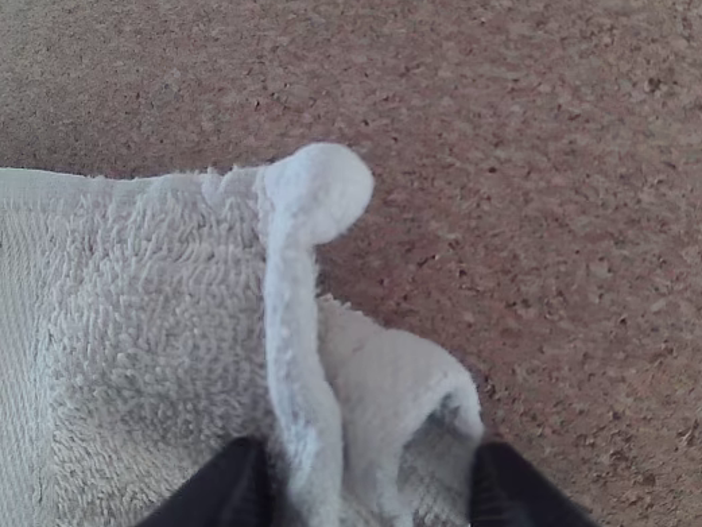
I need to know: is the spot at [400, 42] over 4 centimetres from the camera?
Yes.
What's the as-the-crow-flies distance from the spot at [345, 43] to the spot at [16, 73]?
8.2 centimetres.
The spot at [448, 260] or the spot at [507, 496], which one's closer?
The spot at [507, 496].
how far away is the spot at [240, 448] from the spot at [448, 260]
3.8 centimetres.
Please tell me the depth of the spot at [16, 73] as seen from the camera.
14.2 centimetres.
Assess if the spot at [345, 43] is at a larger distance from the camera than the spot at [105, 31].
No.
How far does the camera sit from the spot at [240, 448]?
8.9 centimetres.
